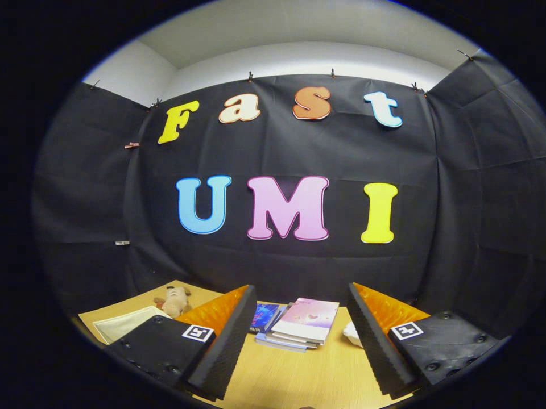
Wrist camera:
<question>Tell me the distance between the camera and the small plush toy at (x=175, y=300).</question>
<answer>61.6 centimetres</answer>
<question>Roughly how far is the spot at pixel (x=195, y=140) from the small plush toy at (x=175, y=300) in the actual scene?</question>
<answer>95.8 centimetres</answer>
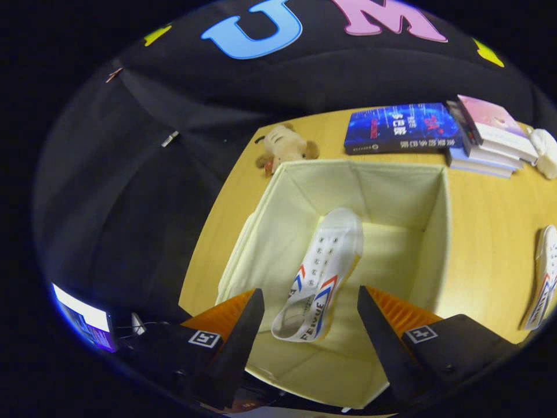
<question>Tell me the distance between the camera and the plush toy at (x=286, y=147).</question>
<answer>47.5 centimetres</answer>
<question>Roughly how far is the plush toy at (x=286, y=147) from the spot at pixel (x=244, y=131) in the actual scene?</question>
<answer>51.6 centimetres</answer>
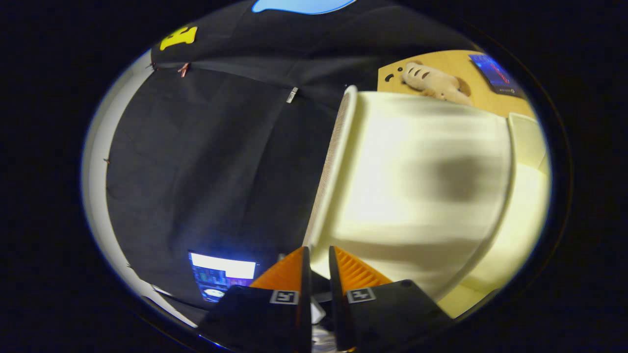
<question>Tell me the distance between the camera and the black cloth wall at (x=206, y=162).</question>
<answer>64.2 centimetres</answer>
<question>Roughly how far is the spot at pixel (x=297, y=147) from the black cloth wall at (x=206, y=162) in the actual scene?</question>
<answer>48.1 centimetres</answer>
